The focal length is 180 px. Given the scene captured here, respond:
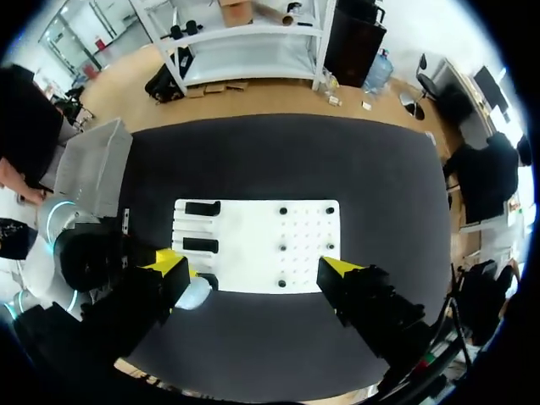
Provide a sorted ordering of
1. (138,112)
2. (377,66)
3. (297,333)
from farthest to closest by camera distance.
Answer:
1. (138,112)
2. (377,66)
3. (297,333)

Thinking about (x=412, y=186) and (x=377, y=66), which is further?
(x=377, y=66)

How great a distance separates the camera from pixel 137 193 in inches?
12.36

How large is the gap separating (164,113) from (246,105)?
0.748m

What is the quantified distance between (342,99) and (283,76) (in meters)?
0.510

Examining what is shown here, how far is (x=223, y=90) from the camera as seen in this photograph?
4.005ft

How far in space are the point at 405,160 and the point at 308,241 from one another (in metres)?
0.302

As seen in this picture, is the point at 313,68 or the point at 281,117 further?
the point at 313,68

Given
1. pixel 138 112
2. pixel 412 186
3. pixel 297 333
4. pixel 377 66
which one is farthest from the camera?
pixel 138 112

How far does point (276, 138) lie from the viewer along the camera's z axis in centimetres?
33.1

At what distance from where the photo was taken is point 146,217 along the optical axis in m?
0.303

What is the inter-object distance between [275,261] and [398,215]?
0.260 metres

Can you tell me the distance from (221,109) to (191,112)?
26.9 centimetres

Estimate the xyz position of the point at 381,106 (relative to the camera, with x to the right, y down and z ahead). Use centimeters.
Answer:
(101.1, -84.3, 120.7)

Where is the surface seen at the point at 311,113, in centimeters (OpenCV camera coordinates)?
(32.0, -66.7, 120.4)

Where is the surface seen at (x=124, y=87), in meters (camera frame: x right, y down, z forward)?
(-1.911, -1.524, 1.396)

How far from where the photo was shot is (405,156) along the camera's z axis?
324 millimetres

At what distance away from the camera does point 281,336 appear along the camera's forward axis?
25.6 cm

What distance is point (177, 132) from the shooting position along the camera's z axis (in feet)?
1.118

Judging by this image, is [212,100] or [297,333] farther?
[212,100]

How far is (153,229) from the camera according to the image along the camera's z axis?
0.298m

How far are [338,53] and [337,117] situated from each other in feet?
3.886

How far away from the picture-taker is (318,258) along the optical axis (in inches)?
11.06
